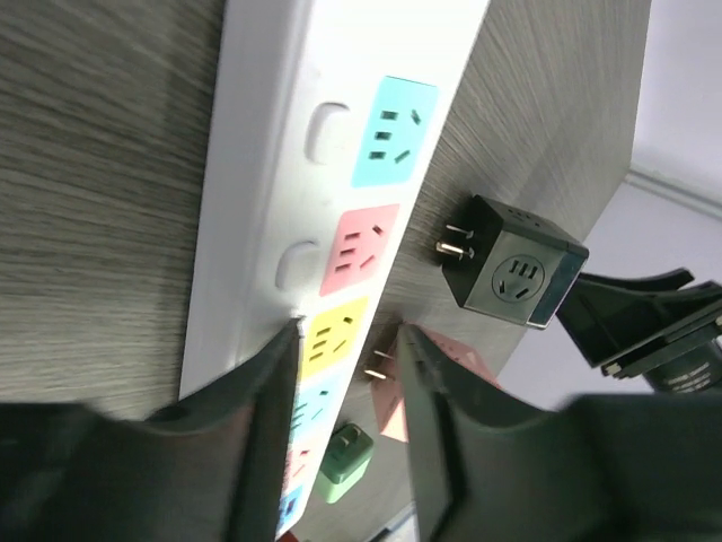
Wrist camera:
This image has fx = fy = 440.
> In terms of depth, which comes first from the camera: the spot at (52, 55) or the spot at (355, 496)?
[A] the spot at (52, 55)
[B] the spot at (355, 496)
A
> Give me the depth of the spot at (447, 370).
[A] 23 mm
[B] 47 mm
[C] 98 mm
C
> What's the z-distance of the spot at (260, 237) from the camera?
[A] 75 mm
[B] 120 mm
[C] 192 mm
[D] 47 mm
B
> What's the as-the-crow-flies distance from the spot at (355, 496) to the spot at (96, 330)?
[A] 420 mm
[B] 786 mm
A
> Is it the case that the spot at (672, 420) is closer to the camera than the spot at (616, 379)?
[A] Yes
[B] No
A
